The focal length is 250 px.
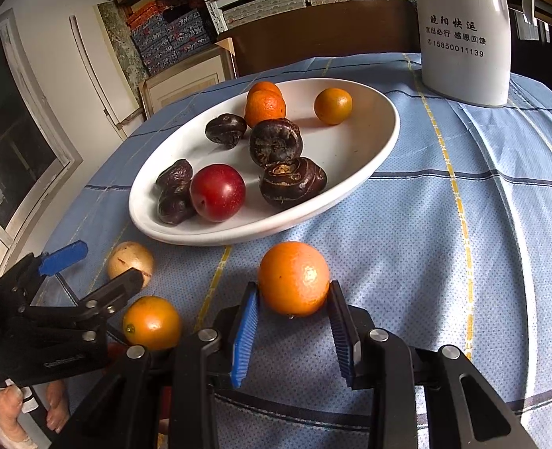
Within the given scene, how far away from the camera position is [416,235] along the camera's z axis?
13.2cm

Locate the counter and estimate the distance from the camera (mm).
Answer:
(492,234), 110 mm

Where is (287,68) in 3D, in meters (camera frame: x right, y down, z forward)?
(0.018, -0.335, 0.449)

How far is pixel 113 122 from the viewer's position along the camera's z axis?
109.7cm

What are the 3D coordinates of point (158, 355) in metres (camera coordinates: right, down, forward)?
(-0.042, 0.045, 0.070)

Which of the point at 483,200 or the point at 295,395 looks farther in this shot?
the point at 483,200

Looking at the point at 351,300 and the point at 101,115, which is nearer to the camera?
the point at 351,300

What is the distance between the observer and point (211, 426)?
4.3 cm

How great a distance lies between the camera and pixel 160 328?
116mm

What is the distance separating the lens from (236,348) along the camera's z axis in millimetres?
73

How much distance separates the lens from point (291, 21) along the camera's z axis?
79.7cm

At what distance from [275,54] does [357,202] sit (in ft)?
3.54

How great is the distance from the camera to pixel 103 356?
8.8cm

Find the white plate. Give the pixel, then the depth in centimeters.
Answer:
(388, 131), 15.4 centimeters

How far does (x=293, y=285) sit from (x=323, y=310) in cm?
3.1

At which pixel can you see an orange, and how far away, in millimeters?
[293,277], 105 millimeters

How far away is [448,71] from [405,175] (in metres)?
0.20

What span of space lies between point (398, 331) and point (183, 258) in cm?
15.5

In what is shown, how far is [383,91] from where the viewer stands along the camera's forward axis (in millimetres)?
273

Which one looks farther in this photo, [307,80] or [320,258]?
[307,80]
